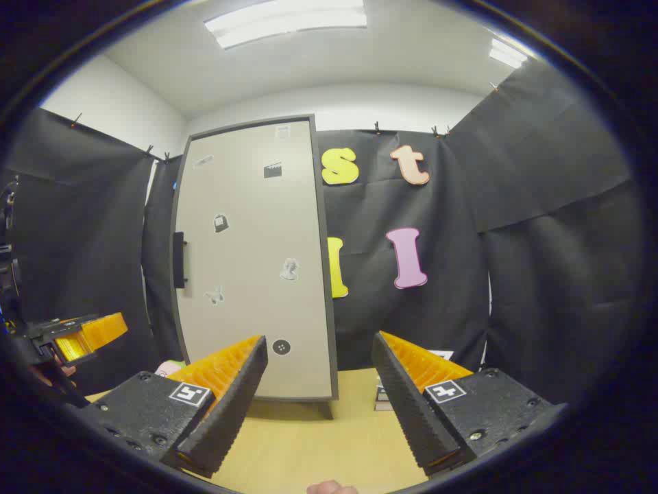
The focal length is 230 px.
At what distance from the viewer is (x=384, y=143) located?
1.148 m

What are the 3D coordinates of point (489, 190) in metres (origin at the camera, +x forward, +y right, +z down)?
(0.819, 0.777, -0.311)

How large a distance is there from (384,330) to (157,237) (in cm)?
138.5

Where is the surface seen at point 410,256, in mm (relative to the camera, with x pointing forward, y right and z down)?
(983, 387, 48)

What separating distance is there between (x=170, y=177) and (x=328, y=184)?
106.8cm

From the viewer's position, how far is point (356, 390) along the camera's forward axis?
55.6cm

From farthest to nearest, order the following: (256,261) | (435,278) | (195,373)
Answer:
(435,278), (256,261), (195,373)

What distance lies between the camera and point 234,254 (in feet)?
1.528

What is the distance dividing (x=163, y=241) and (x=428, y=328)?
1531 millimetres

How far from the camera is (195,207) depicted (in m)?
0.486

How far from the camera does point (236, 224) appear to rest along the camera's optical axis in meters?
0.477

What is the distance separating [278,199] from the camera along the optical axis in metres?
0.487

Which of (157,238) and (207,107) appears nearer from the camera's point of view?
(157,238)

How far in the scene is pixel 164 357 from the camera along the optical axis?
0.882 metres

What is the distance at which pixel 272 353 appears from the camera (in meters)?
0.430

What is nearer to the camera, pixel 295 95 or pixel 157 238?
pixel 157 238

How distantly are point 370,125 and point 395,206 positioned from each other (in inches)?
30.50

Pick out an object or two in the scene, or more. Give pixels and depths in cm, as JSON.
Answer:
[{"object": "cabinet", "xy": [251, 261], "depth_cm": 46.4}]
